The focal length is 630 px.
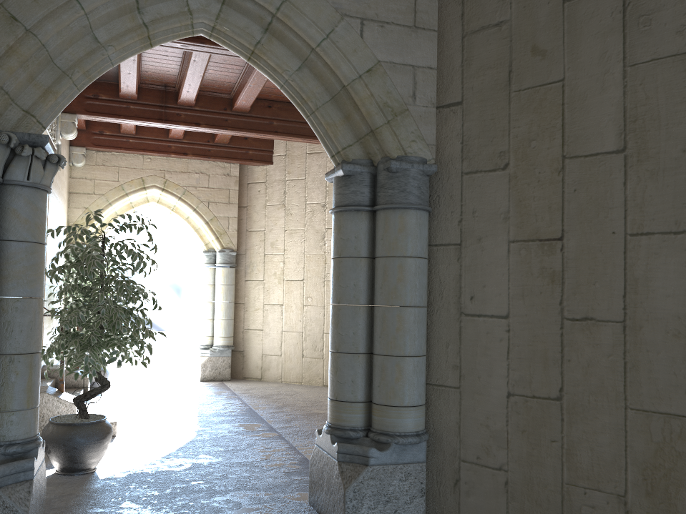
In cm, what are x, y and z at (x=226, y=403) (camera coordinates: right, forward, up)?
(-121, 652, -152)

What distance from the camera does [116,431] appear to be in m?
4.98

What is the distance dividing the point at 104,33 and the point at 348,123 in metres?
1.16

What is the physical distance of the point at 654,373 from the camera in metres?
2.40

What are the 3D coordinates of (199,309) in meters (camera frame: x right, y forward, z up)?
(-2.31, 10.18, -0.84)

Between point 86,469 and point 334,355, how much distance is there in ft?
5.99

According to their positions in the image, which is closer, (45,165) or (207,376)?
(45,165)

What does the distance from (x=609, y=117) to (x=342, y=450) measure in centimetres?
184

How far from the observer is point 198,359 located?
8.54 m

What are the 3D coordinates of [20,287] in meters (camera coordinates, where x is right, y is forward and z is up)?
(-1.32, 2.58, -0.13)

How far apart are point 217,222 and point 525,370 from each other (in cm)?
633

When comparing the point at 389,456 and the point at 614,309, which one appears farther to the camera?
the point at 389,456

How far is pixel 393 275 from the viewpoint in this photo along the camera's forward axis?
297 centimetres

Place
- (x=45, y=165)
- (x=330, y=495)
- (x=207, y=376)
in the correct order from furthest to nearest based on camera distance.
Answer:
(x=207, y=376)
(x=330, y=495)
(x=45, y=165)

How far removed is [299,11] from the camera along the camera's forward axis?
2911mm

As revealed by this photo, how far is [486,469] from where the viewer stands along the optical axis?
2.84 metres

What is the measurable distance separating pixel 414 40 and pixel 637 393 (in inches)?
73.6

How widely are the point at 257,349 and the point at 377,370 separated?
5758 mm

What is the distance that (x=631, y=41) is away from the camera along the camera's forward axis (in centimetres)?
256

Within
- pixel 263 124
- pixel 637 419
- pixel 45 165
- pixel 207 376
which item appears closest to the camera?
pixel 637 419

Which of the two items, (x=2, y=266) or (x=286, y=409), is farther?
(x=286, y=409)

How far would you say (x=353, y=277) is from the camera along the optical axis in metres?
3.06

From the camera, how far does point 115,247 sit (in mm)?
3848
